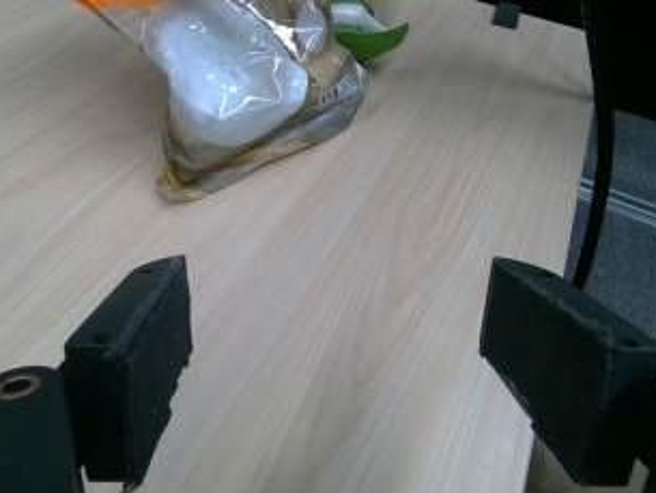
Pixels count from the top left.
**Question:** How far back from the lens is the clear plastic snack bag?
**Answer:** 24.7 cm.

